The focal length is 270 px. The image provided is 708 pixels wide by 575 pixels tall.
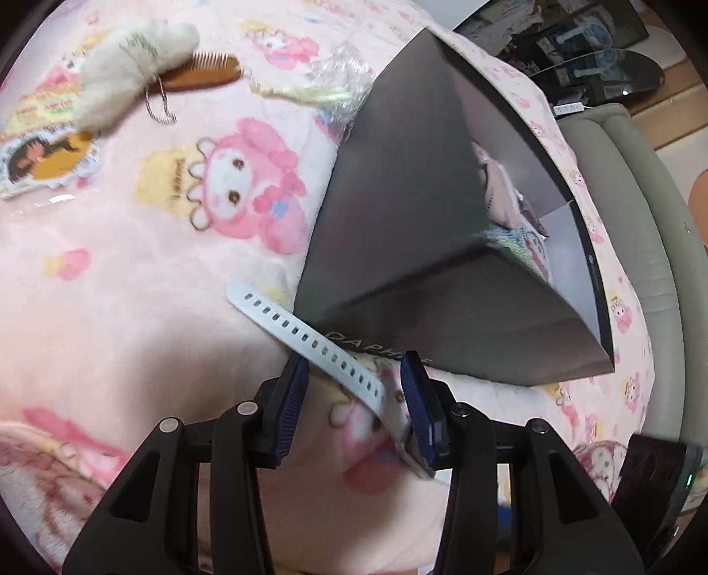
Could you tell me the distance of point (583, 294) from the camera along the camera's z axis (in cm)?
22.1

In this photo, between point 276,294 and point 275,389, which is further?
point 276,294

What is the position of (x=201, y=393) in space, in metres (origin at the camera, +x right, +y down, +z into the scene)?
(-0.059, 0.041, 0.090)

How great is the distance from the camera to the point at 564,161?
49.7 centimetres

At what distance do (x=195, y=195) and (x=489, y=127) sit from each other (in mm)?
297

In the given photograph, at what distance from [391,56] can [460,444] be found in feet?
1.303

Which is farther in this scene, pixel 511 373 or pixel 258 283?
pixel 511 373

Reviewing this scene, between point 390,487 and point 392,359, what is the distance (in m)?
0.070

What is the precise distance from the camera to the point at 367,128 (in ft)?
0.450

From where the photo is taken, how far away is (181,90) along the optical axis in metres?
0.112

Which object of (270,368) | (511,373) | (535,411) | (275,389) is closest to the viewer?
(275,389)

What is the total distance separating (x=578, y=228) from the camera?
23.7 cm

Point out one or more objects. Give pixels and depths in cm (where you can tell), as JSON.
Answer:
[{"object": "comb", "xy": [199, 73]}, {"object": "white watch", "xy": [310, 336], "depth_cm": 11.0}, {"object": "box", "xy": [420, 212]}]

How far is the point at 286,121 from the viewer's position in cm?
14.9

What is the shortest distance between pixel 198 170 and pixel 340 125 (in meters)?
0.108

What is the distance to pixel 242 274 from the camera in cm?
11.4

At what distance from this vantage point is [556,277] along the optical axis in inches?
10.10

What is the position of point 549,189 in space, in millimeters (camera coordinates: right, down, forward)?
(266, -134, 277)
